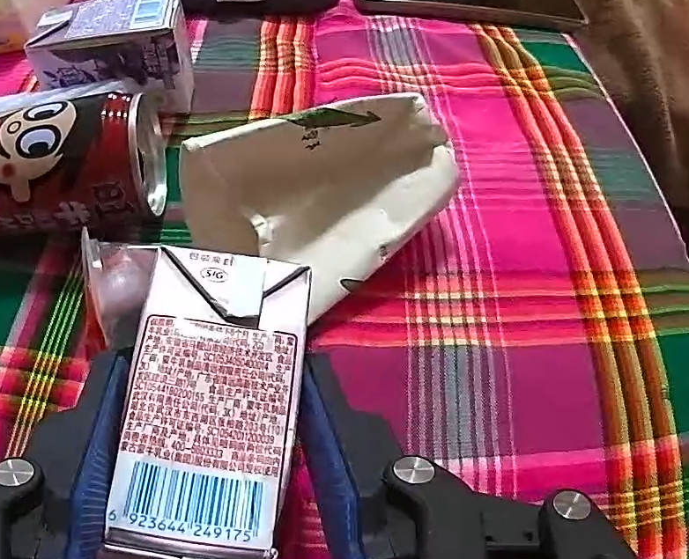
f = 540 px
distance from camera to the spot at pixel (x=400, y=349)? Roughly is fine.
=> I'd say 0.17m.
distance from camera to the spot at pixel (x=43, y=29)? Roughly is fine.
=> I'd say 0.20m.
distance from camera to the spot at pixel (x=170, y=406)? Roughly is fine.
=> I'd say 0.10m.
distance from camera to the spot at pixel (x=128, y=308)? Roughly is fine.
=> I'd say 0.14m.
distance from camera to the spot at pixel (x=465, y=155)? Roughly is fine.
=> I'd say 0.23m.
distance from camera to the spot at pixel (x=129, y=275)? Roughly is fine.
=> I'd say 0.14m.
